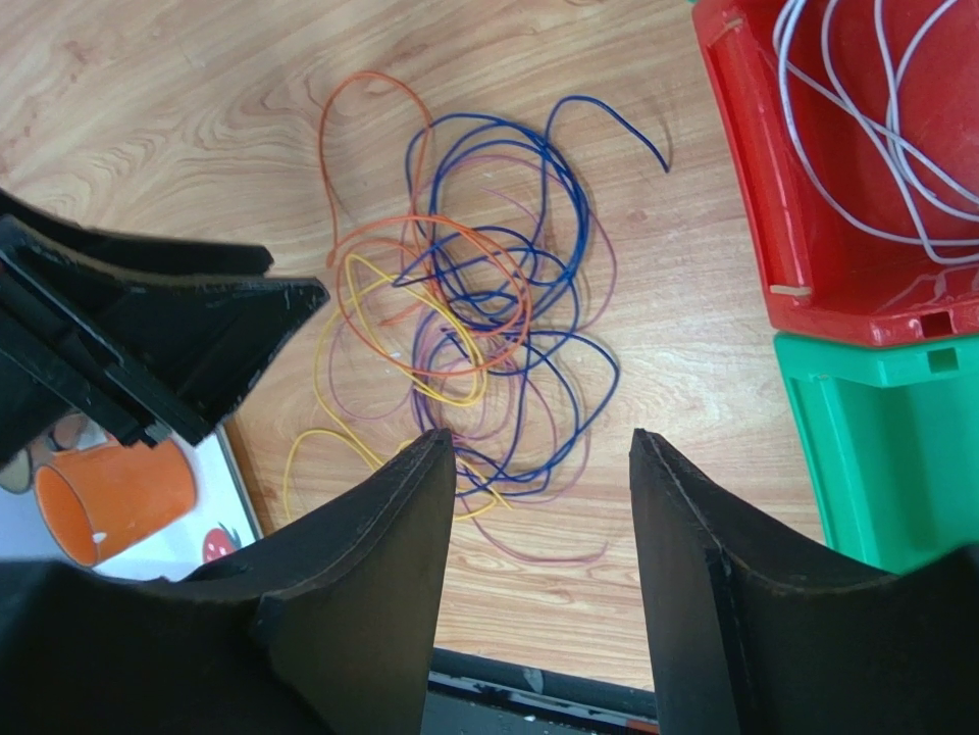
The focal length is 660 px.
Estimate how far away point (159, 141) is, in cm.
45.5
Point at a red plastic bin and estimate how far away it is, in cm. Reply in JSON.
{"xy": [856, 287], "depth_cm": 22.5}
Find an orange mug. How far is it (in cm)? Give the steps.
Pixel: (116, 491)
Edge pixels: (92, 448), (142, 538)
Size in the image = √((142 − 92)² + (538 − 448)²) = 103 px
True size ≈ 8.1 cm
Distance = focal length × true size ÷ size in the image = 660 × 8.1 ÷ 103 = 51.9 cm
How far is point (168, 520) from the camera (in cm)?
54.8
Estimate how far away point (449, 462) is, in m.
0.14
